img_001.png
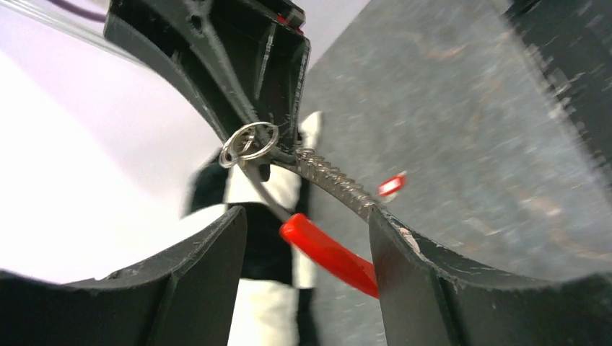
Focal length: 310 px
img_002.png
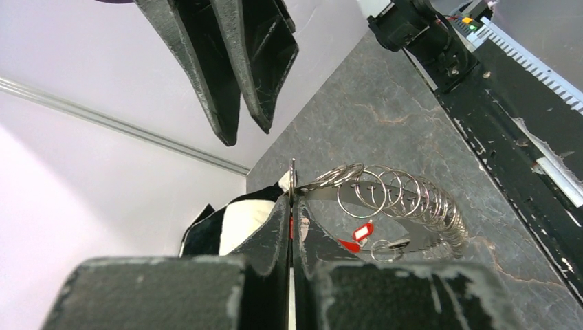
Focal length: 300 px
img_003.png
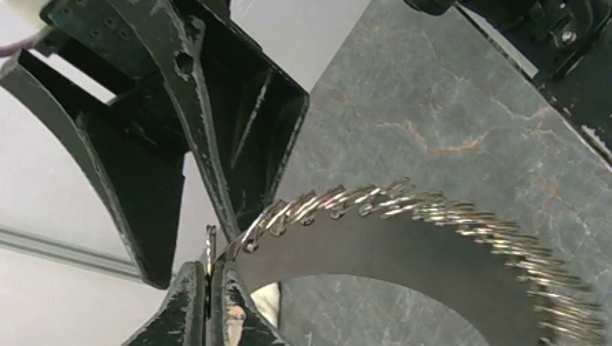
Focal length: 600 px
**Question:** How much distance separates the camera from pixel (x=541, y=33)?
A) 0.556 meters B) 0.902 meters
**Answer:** A

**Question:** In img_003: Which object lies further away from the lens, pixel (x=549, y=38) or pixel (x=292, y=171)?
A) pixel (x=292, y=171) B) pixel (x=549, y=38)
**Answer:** A

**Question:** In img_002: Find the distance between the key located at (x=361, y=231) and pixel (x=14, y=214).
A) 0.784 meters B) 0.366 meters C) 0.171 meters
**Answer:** A

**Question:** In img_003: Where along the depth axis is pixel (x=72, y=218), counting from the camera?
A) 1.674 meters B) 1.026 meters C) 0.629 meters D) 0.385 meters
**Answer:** B

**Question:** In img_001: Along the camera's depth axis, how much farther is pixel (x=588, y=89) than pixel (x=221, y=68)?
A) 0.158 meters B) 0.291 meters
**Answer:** A

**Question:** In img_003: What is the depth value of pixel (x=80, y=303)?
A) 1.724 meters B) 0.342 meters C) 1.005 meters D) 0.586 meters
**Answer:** C

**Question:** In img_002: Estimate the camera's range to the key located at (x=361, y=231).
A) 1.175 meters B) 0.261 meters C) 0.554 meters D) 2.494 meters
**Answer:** C

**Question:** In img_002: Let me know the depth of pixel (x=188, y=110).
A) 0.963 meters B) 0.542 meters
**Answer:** A

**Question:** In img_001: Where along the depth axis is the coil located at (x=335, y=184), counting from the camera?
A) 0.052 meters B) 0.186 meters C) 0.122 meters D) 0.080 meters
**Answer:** B

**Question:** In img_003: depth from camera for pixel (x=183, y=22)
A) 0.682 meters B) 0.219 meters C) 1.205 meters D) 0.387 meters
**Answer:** B

